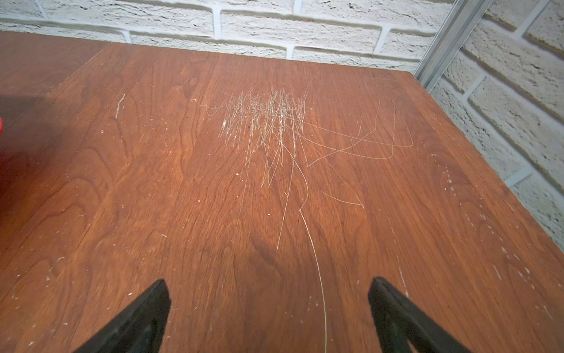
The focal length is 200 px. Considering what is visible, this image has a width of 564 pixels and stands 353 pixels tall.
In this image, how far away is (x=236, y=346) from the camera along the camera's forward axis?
0.442 ft

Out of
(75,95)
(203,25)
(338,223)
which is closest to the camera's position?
(338,223)

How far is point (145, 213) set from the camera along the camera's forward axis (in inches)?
7.01

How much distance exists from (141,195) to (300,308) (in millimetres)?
171

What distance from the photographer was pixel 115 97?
0.269 meters

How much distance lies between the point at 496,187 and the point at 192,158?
35.8 centimetres

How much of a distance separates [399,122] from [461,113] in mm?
158

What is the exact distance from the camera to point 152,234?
168 millimetres

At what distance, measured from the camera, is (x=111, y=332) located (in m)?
0.060

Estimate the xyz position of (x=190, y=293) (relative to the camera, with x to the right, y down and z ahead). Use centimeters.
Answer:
(-6.8, 8.1, 14.8)

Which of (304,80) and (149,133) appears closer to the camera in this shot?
(149,133)

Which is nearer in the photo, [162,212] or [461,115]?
[162,212]

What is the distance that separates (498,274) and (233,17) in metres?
0.475

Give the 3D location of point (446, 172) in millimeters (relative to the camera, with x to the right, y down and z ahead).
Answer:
(201, -5, 263)

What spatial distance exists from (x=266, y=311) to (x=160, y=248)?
0.097 meters

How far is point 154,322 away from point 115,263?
109 mm

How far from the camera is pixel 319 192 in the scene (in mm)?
219

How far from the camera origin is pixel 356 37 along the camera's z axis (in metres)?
0.393

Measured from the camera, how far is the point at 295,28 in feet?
1.235

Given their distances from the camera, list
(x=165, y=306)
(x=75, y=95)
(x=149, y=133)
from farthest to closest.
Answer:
(x=75, y=95), (x=149, y=133), (x=165, y=306)

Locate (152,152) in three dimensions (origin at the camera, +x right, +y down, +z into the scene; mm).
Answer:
(-147, -25, 220)

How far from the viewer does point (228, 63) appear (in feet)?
1.195

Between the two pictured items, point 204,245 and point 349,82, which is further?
point 349,82
